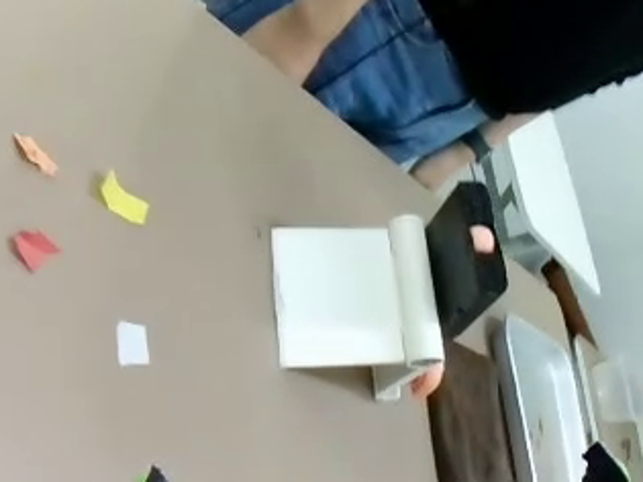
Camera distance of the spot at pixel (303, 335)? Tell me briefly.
0.495 m from the camera.
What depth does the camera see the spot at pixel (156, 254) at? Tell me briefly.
Looks like 0.417 m.
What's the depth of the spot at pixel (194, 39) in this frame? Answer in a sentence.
I'd estimate 0.517 m.
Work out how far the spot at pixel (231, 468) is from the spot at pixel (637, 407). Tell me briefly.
Straight line: 2.296 m.
